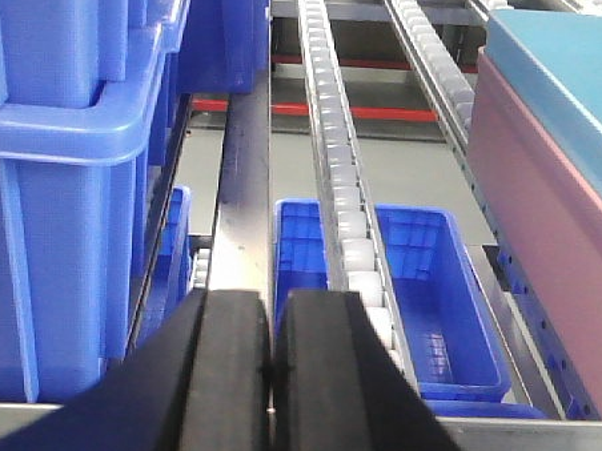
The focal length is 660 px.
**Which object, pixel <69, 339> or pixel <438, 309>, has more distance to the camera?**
Pixel <438, 309>

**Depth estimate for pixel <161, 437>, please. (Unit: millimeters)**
Approx. 73 millimetres

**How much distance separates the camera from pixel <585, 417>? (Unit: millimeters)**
Approx. 380 millimetres

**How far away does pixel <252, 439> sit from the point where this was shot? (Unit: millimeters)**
Approx. 82 millimetres

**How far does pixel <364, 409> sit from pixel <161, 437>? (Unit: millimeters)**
Approx. 26 millimetres

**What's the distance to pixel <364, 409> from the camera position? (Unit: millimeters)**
Approx. 84 millimetres

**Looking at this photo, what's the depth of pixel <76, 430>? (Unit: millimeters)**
Approx. 72 millimetres

